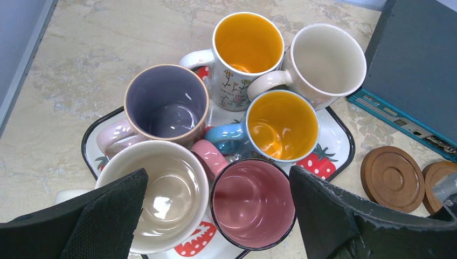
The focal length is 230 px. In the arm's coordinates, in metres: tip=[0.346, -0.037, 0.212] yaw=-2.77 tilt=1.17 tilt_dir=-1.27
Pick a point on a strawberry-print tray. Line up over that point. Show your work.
Strawberry-print tray: at (338, 153)
Spot straight below the gripper: (210, 184)
Offset right in the image ≈ 0.215 m
Offset up in the image ≈ 0.064 m
Image right, in the arm's axes = (cos(yaw), sin(yaw)) = (cos(-2.77), sin(-2.77)) = (-0.932, -0.363)
Image up, in the arm's axes = (-sin(yaw), cos(yaw)) = (0.363, -0.932)
Move = offset right × image right + offset up × image up = 0.215 × (-0.932, -0.363) + 0.064 × (0.363, -0.932) = (-0.177, -0.138) m
Target = tip + move = (0.346, -0.037) + (-0.177, -0.138) = (0.169, -0.175) m
Length of the move = √((-0.177)² + (-0.138)²) = 0.224 m
Lined up before moving (within 0.02 m)? 0.224 ≥ 0.02, so no
